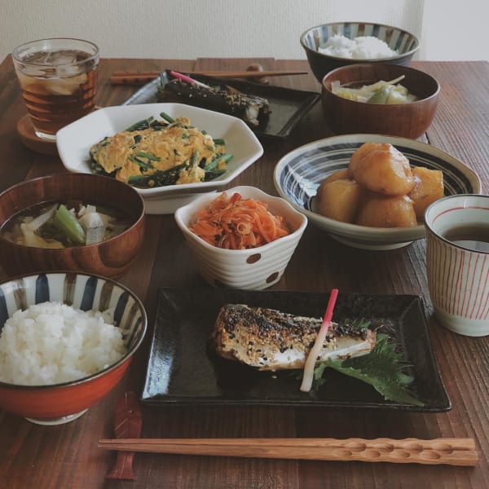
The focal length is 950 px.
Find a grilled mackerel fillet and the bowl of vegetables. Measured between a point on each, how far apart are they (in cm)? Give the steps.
Grilled mackerel fillet: pixel (282, 338), depth ≈ 65.4 cm
Bowl of vegetables: pixel (160, 150), depth ≈ 83.6 cm
Offset in the image plane ≈ 17.8 cm
Depth offset = 83.6 - 65.4 = 18.2 cm
Total distance = √(offset in the image plane² + depth offset²) = √(17.8² + 18.2²) = 25.5 cm
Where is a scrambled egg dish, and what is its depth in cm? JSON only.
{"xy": [160, 154], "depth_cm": 83.6}
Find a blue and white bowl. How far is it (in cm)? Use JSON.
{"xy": [337, 157], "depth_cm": 85.5}
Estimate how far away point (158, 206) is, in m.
0.821
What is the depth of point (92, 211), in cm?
73.8
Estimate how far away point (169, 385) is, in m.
0.644
